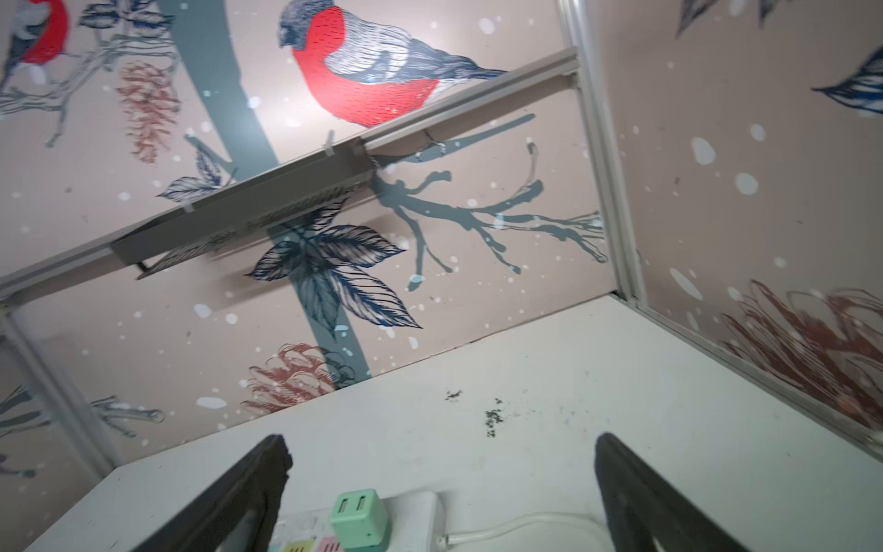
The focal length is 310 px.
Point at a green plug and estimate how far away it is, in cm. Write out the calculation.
Position in the image: (360, 520)
Opposite edges: (332, 527), (388, 518)
Apparent span = √((388 − 332)² + (527 − 518)²) = 57 px
Actual span ≈ 4.8 cm
Distance = focal length × actual span / apparent span = 310 × 4.8 / 57 = 26.1 cm
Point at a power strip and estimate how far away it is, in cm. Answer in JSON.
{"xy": [301, 533], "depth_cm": 32.5}
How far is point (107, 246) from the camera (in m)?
0.585
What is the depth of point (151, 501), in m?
0.524
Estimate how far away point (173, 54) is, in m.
0.559
